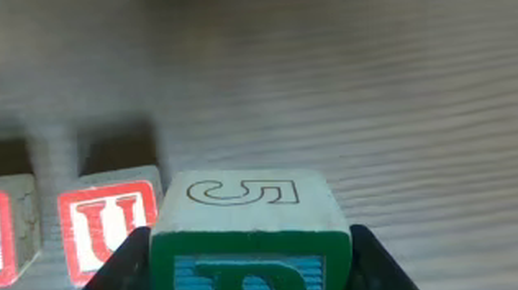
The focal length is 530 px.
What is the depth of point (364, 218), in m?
0.206
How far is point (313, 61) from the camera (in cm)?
20.5
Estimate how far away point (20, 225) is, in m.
0.174
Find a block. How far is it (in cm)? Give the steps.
Location: (251, 238)
Opposite edges: (151, 268), (349, 268)
Apparent span = 349 − 151 = 198 px
Actual span ≈ 2.8 cm
Depth = focal length × actual span ÷ apparent span = 530 × 2.8 ÷ 198 = 7.5 cm
